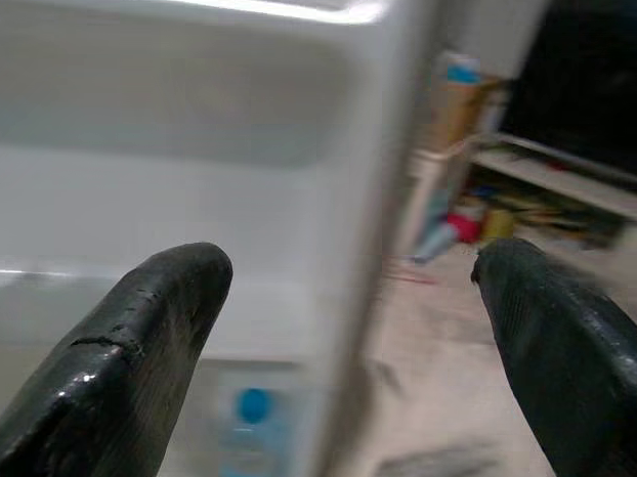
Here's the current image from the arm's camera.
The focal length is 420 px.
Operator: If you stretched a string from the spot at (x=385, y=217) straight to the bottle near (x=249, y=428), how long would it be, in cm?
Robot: The estimated distance from the bottle near (x=249, y=428) to the spot at (x=385, y=217) is 27.7 centimeters.
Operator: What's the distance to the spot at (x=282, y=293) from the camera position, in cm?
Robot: The spot at (x=282, y=293) sits 29.5 centimeters from the camera.
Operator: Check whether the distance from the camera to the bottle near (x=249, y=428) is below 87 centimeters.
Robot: Yes.
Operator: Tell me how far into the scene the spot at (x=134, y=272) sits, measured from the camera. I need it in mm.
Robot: The estimated depth of the spot at (x=134, y=272) from the camera is 74 millimeters.
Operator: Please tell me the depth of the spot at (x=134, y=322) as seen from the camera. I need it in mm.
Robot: The spot at (x=134, y=322) appears at a camera distance of 62 millimeters.
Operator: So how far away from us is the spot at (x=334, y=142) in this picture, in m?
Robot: The distance from the camera to the spot at (x=334, y=142) is 0.226 meters.
